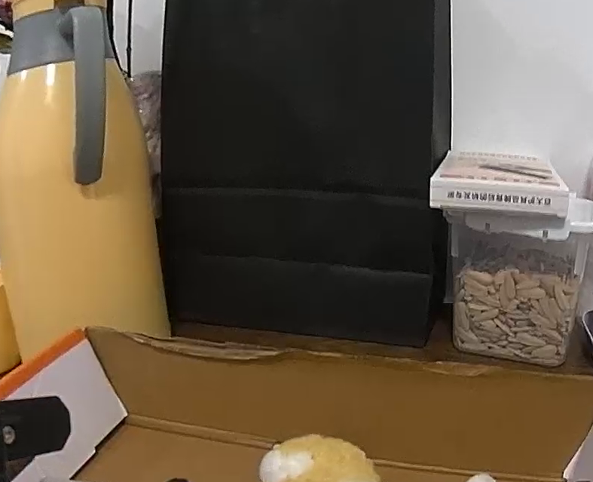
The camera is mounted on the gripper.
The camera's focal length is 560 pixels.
Q1. Give the depth of the point at (x=508, y=234) relative to the camera. (Unit: meters)
A1. about 0.404 m

Q2. Please estimate how far the point at (x=144, y=424) lies from the point at (x=37, y=100). (Unit: meters)
A2. about 0.251 m

Q3. Which is more close to camera, the point at (x=166, y=173) or the point at (x=563, y=221)?
A3. the point at (x=563, y=221)

Q4. Could you estimate how far the point at (x=108, y=269) is from the camera in meters?
A4. about 0.421 m

Q5. Camera distance of the point at (x=144, y=424) in meters?
A5. about 0.358 m

